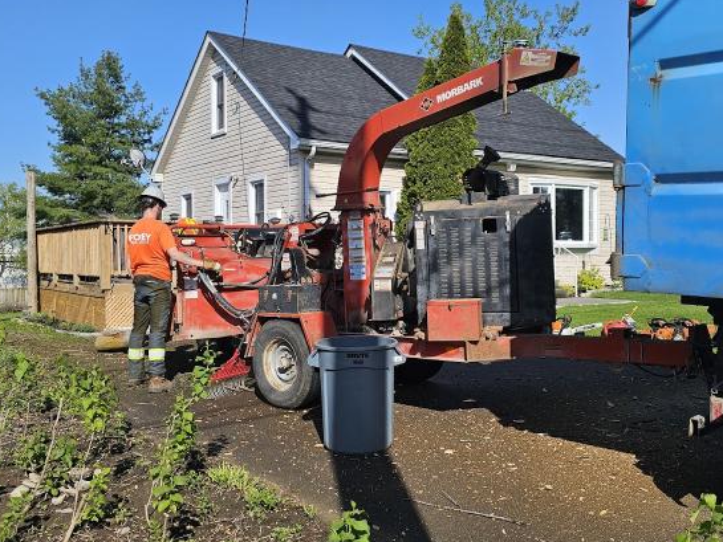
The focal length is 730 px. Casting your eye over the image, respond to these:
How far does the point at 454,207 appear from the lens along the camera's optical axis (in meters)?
6.22

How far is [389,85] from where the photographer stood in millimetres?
18576

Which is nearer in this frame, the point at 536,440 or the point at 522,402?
the point at 536,440

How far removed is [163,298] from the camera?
807 centimetres

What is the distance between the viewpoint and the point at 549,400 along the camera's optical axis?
23.8ft

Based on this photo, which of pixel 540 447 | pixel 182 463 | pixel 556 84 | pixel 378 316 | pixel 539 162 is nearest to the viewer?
pixel 182 463

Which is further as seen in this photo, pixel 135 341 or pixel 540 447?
pixel 135 341

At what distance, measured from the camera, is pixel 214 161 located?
18.9m

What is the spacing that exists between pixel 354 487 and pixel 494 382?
3808 millimetres

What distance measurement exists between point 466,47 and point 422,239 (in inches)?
378

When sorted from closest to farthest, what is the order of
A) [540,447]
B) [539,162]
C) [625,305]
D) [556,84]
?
[540,447], [625,305], [539,162], [556,84]

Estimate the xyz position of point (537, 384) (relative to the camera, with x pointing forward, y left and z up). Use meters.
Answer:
(8.05, -1.95, -1.26)

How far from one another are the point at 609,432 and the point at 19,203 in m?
33.9

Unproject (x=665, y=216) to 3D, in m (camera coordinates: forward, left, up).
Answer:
(3.98, -1.66, 0.30)

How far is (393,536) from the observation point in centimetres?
398

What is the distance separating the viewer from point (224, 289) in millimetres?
8449

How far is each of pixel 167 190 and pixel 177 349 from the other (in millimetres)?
11425

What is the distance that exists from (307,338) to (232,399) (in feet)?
4.12

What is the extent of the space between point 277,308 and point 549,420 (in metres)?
2.74

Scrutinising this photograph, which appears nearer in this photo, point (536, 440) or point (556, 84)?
point (536, 440)

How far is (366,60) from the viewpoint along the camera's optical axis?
64.6ft

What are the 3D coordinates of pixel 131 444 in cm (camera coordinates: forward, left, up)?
(570, 180, -136)

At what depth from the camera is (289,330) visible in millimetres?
6932
